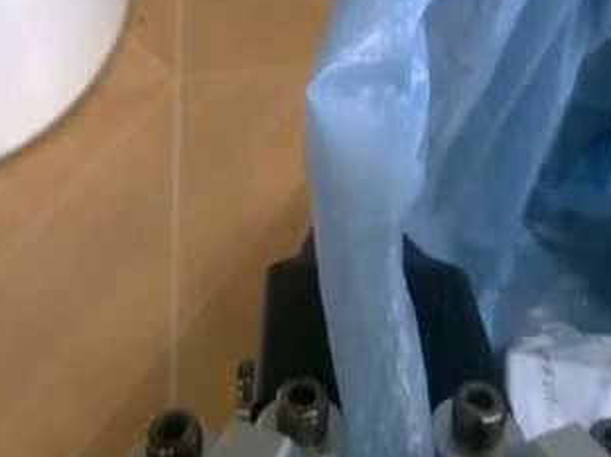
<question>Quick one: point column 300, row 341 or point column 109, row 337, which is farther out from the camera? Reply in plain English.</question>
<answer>My answer is point column 109, row 337.</answer>
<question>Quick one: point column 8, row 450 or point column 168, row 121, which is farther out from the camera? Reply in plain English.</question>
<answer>My answer is point column 168, row 121.</answer>
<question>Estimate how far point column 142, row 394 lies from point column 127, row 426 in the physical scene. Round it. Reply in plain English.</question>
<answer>Around 2 centimetres.</answer>
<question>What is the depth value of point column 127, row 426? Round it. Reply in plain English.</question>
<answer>Somewhere near 45 centimetres.</answer>
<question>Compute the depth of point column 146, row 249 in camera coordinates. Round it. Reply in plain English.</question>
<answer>It's roughly 52 centimetres from the lens.</answer>
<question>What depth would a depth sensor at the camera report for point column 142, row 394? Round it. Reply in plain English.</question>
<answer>About 46 centimetres from the camera.</answer>
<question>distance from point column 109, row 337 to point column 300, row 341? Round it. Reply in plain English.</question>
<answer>It's about 40 centimetres.</answer>
